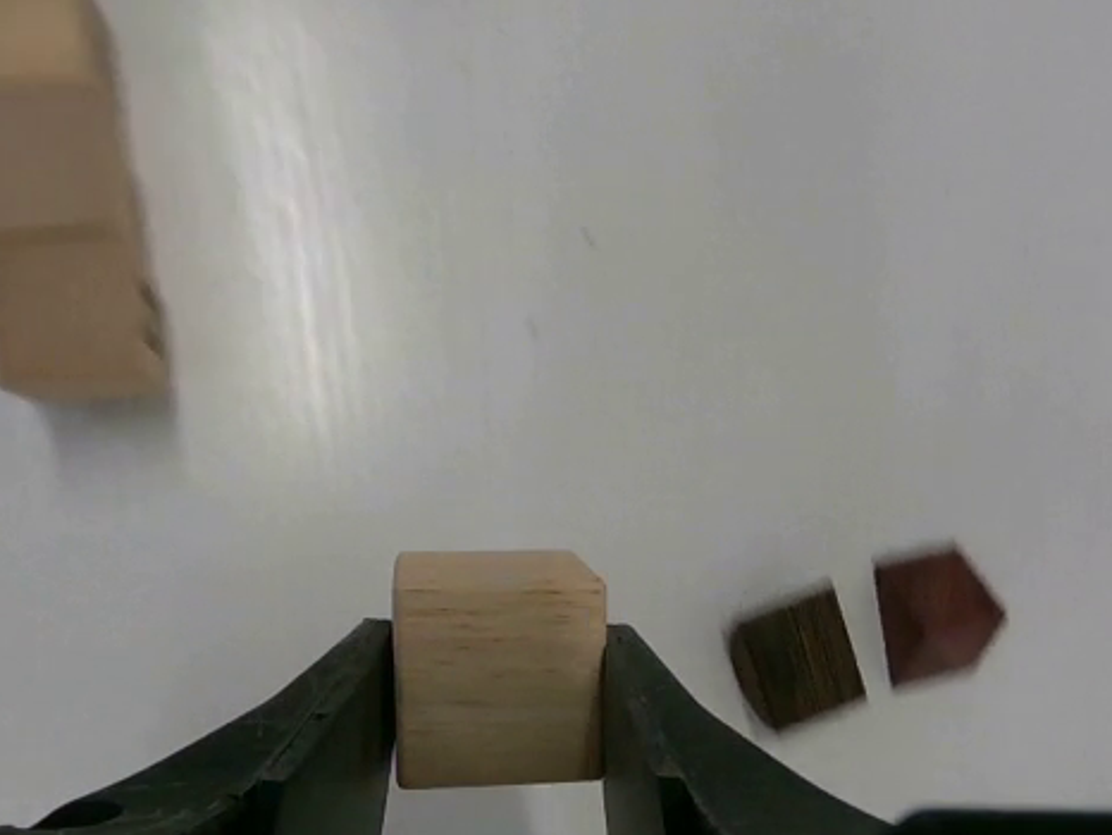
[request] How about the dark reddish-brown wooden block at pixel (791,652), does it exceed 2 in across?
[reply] No
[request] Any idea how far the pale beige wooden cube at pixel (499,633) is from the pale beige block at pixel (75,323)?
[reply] 4.9 in
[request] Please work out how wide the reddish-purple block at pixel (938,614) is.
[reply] 1.3 in
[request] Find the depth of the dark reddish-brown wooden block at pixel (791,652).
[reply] 10.2 in
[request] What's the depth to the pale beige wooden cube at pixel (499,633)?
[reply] 5.0 in
